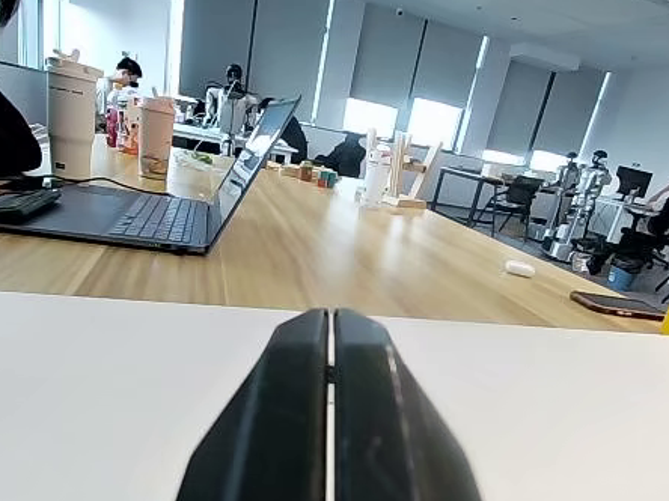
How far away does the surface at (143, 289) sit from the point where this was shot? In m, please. Its depth is about 0.437 metres.
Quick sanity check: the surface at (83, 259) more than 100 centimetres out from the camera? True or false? false
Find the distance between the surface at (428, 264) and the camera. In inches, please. Roughly 30.0 inches.
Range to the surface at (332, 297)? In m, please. About 0.527 metres.
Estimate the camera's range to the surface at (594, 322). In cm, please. The camera is 63.8 centimetres from the surface at (594, 322).
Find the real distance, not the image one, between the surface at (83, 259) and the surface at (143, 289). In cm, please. Around 10.2 centimetres.
